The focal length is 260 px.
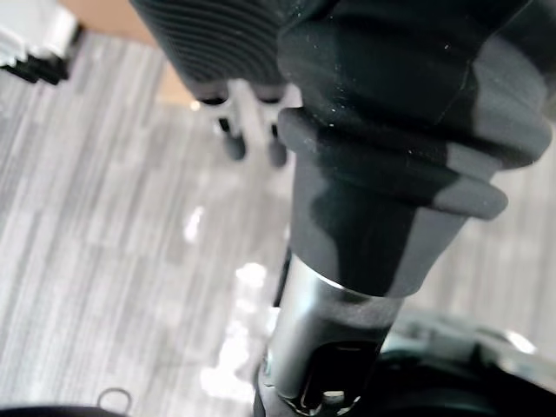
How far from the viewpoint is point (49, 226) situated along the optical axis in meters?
0.657

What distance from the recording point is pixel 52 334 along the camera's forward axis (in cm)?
61.6

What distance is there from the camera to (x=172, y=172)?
646mm

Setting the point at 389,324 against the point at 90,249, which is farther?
the point at 90,249

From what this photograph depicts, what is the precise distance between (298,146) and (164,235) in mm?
627

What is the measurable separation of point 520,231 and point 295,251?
2.163 ft

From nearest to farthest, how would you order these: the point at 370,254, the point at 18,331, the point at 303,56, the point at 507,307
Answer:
1. the point at 303,56
2. the point at 370,254
3. the point at 507,307
4. the point at 18,331

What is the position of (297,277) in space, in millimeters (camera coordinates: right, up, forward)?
(5, -24, 103)

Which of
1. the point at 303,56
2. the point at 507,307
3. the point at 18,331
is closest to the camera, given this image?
the point at 303,56

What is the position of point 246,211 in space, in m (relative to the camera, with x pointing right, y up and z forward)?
(-0.093, 0.013, 0.613)

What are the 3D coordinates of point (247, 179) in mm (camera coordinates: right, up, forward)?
(-92, 89, 624)

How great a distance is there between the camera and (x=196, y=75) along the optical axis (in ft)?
0.293

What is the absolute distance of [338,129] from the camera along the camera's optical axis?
0.206 ft

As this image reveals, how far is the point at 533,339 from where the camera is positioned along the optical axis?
0.522 m

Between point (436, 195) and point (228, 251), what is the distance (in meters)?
0.573

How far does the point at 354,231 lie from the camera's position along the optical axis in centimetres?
7.6

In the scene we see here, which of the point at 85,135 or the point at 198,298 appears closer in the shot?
the point at 198,298

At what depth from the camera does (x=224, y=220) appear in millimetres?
615

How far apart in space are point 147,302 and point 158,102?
0.496 metres

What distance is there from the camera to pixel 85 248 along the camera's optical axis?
639mm

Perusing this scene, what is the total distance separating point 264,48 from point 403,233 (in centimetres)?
6.3

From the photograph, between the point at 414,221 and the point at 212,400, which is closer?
the point at 414,221

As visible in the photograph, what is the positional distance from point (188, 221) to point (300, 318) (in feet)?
1.888
